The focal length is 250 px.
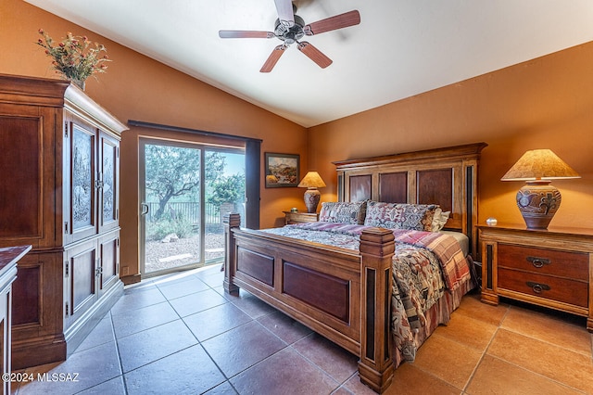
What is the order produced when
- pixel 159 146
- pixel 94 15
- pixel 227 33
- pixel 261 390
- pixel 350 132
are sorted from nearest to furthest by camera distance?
pixel 261 390 < pixel 227 33 < pixel 94 15 < pixel 159 146 < pixel 350 132

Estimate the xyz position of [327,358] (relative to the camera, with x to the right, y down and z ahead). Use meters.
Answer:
(0.22, 1.14, 1.77)

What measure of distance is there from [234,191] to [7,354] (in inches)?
135

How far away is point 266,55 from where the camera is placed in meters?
2.97

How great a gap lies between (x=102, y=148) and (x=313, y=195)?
298cm

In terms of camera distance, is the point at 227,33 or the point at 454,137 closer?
the point at 227,33

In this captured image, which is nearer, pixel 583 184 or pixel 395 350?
pixel 395 350

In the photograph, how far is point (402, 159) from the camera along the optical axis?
3.47 metres

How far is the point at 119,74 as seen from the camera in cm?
318

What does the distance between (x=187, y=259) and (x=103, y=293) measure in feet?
4.68

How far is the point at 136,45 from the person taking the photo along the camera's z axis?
10.5 feet

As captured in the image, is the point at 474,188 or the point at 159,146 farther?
the point at 159,146

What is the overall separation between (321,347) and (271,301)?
0.63 m

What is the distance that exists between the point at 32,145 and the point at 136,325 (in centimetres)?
163

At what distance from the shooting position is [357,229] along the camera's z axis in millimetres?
2852

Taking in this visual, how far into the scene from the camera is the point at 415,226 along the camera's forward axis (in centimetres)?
283

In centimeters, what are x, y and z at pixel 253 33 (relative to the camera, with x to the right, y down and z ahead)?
(-37, -139, 212)

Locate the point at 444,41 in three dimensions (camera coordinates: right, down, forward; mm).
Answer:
(1455, -1537, 2445)

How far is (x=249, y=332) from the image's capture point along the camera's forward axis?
2.09 metres

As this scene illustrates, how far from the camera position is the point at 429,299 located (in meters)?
1.88

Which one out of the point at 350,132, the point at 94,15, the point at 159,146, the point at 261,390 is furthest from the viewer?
the point at 350,132

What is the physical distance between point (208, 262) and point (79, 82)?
2.87m

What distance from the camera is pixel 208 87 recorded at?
389 cm
